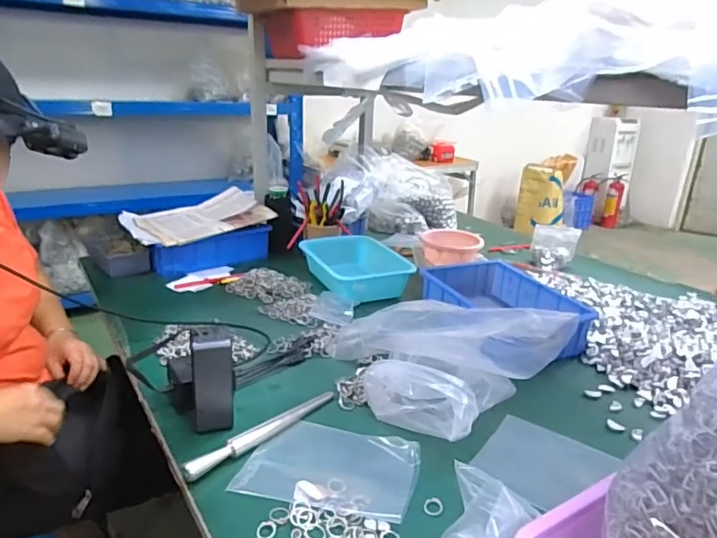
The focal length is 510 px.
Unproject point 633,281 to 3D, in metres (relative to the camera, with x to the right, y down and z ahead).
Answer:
(0.663, 0.030, 1.231)

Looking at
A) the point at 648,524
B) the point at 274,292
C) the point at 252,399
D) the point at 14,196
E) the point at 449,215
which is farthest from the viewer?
the point at 14,196

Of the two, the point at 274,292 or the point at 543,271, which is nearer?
the point at 274,292

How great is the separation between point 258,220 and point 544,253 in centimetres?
73.2

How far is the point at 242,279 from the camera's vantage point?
3.634ft

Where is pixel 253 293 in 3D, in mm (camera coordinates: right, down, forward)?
(-222, 51, 1082)

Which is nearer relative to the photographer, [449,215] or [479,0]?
[479,0]

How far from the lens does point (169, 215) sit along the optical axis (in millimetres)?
1274

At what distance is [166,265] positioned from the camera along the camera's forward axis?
1150mm

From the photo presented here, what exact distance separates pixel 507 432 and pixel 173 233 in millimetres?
829

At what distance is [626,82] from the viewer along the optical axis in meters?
0.538

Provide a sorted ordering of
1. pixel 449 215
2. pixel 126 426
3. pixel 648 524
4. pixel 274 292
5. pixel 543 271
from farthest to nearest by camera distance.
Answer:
pixel 449 215 > pixel 543 271 > pixel 274 292 > pixel 126 426 > pixel 648 524

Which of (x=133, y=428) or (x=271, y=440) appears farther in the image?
(x=133, y=428)

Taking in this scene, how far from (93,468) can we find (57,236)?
2.064 m

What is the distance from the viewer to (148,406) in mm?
717

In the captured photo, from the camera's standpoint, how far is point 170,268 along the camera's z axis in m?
1.157

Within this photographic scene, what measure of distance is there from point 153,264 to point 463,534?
92.0 centimetres

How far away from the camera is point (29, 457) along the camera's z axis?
0.784 m

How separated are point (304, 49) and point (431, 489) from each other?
2.748 feet

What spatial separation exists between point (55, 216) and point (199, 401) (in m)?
2.238

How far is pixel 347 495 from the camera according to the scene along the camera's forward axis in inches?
22.46

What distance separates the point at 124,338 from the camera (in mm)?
892

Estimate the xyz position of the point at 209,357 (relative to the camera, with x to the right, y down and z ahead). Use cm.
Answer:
(-18.5, 11.0, 63.5)
